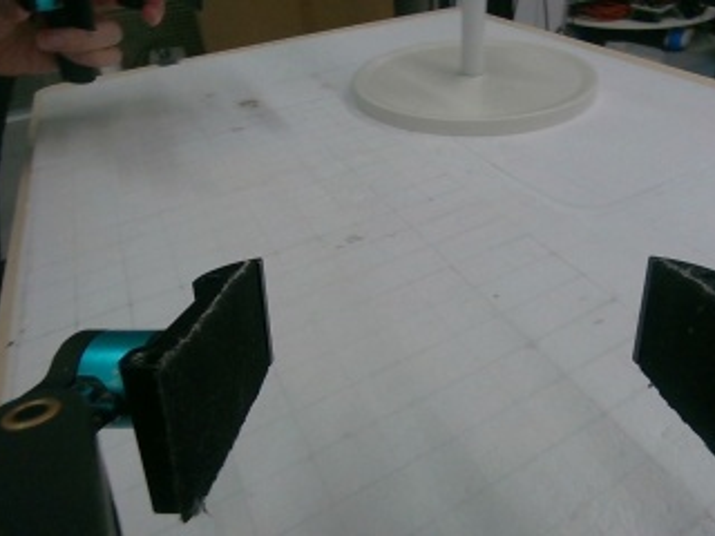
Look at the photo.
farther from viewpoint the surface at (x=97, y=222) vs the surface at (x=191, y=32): The surface at (x=191, y=32).
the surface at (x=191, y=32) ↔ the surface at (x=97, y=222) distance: 213.3 centimeters.
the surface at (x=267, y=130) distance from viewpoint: 38.6 centimeters.
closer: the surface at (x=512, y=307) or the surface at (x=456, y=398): The surface at (x=456, y=398).
